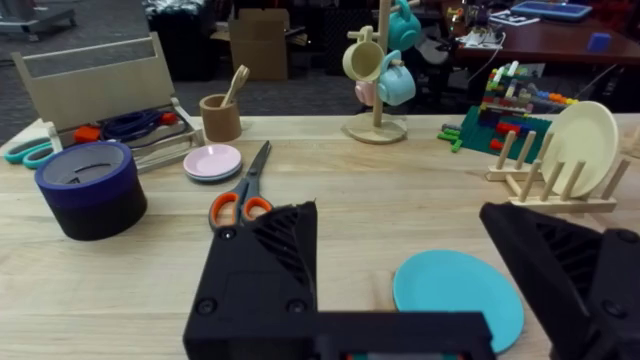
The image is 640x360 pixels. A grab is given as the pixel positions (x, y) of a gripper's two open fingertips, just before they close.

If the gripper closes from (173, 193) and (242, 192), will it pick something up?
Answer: No

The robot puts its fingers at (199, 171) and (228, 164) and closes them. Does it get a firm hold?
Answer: No

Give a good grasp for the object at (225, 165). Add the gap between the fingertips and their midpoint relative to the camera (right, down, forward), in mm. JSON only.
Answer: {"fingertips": [[181, 174], [245, 162]], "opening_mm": 90, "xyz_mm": [-147, -22, 522]}

